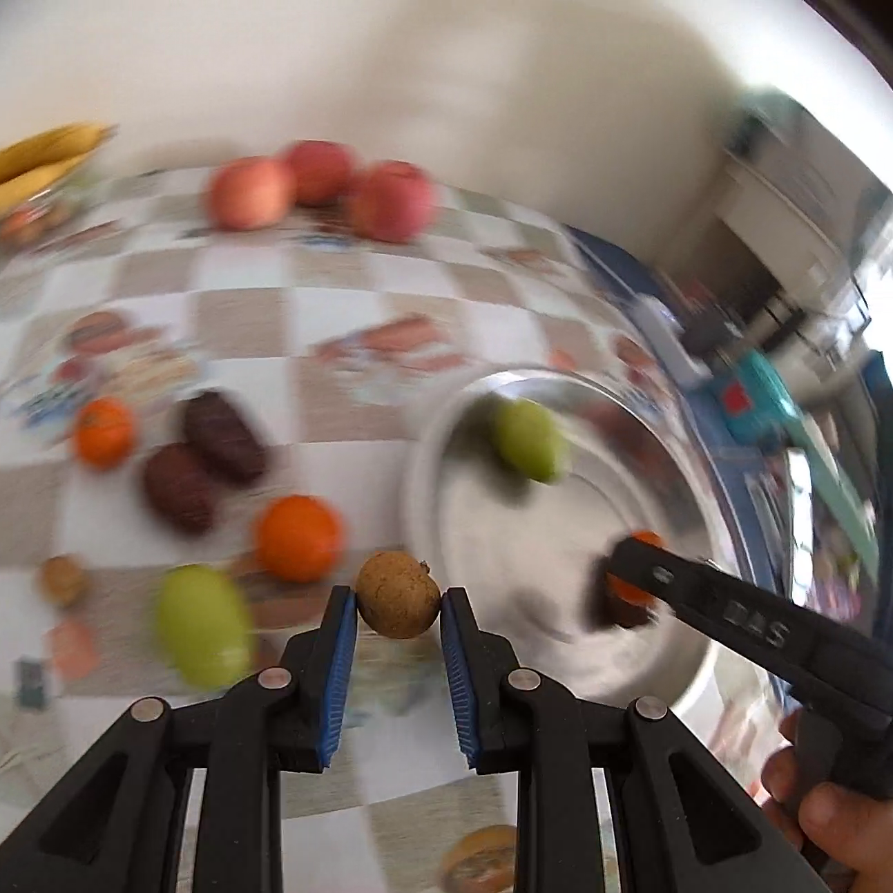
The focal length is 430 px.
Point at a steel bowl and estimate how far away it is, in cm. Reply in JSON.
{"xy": [525, 547], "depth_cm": 23.5}
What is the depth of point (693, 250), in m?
0.495
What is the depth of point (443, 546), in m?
0.217
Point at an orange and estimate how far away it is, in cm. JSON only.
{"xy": [300, 534], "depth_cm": 17.2}
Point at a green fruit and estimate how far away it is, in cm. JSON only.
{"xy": [204, 621], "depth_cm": 14.3}
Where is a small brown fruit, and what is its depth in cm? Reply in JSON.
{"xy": [395, 590], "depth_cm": 11.8}
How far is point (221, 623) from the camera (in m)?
0.146
